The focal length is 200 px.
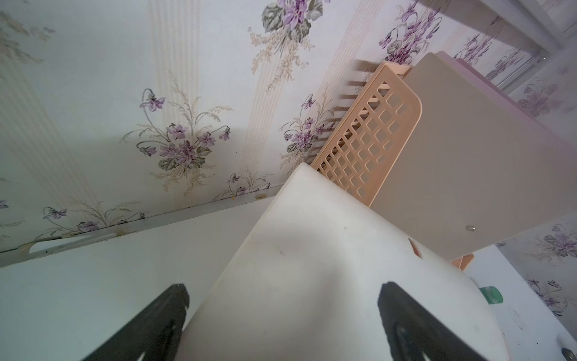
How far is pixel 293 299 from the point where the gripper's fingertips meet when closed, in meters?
0.011

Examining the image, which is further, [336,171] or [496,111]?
[336,171]

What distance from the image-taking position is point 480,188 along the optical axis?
26.1 cm

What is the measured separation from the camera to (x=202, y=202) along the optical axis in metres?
0.380

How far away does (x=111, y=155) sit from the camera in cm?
23.6

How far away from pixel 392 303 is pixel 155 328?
9.3 centimetres

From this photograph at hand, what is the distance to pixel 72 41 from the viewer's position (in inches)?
6.04

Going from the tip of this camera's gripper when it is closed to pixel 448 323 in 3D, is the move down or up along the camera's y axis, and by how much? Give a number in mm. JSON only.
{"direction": "down", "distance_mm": 35}

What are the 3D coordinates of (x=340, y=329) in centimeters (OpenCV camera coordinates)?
(2.8, 7.1, 10.2)

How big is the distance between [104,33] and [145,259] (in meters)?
0.262

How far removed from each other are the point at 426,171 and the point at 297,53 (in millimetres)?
242

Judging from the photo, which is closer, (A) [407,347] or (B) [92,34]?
(A) [407,347]

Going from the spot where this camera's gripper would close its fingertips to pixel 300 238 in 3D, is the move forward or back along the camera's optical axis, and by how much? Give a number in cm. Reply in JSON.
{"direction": "forward", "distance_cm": 2.9}

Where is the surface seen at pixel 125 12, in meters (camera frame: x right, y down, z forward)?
(-0.121, -0.118, 0.154)

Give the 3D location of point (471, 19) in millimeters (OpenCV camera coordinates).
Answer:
(314, -250, 341)

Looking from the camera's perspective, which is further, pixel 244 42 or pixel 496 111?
pixel 496 111

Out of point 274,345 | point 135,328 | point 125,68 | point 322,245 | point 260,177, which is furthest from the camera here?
point 260,177

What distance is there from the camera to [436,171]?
0.292 m

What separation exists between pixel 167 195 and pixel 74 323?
17.0 cm

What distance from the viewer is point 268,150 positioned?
0.364m

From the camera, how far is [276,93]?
0.914ft

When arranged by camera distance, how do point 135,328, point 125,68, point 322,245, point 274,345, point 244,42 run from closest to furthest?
point 135,328 → point 274,345 → point 322,245 → point 125,68 → point 244,42

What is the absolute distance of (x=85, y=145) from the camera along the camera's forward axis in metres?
0.214

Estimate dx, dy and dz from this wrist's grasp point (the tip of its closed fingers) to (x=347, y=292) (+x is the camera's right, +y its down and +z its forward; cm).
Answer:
(3.5, 1.0, 1.9)

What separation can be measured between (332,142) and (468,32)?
0.308m

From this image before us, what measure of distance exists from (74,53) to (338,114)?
1.142ft

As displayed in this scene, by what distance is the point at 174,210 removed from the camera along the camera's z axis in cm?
35.7
